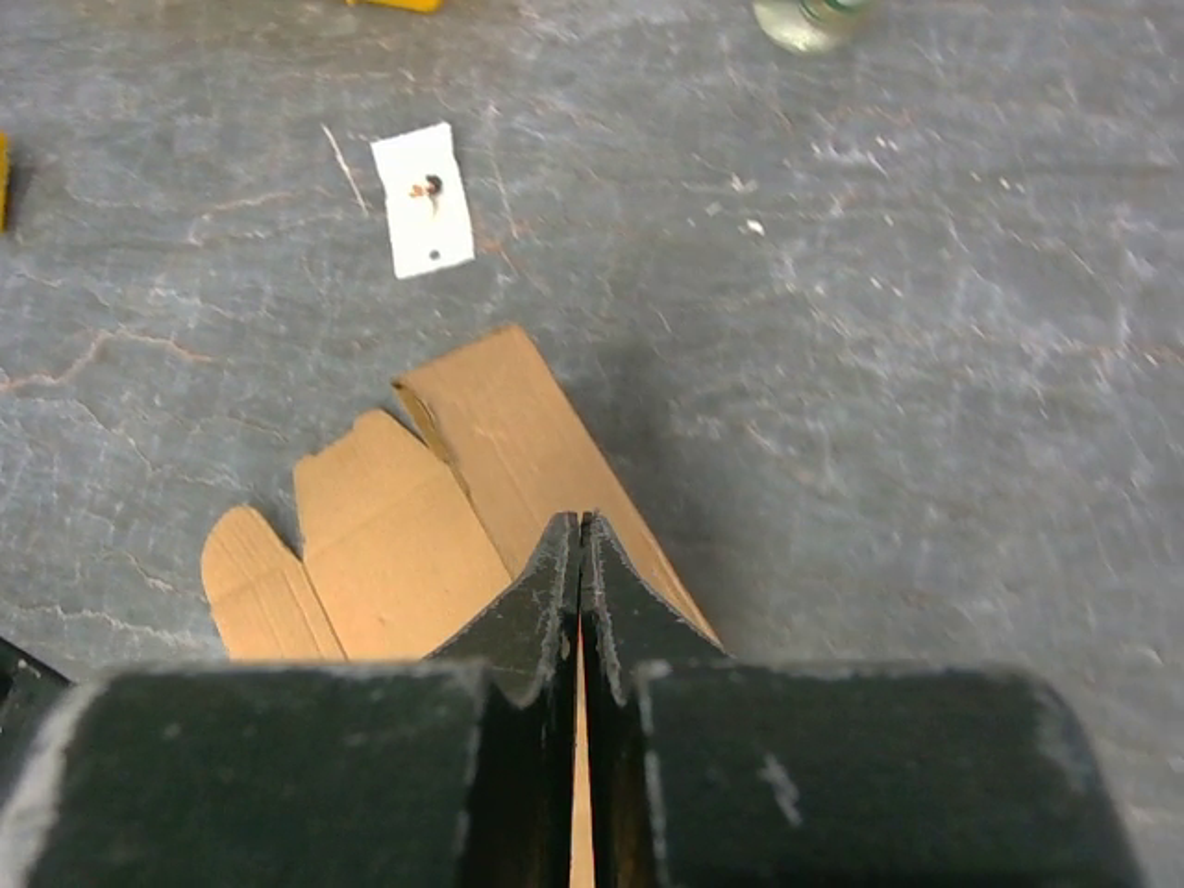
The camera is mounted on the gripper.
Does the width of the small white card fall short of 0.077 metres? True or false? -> True
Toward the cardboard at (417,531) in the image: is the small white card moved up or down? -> Down
